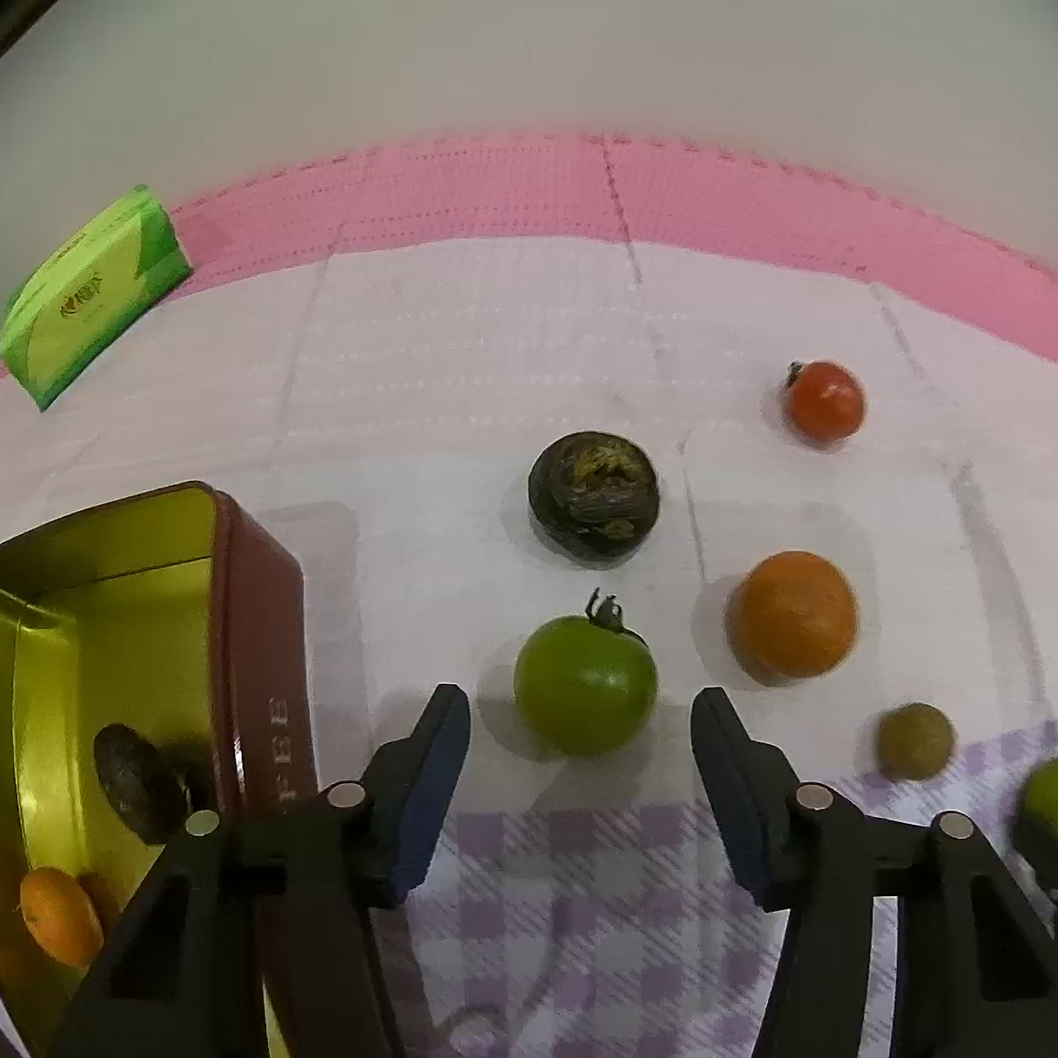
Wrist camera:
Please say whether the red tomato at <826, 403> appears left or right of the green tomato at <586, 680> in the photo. right
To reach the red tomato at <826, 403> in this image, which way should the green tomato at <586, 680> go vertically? up
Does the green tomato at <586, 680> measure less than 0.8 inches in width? no
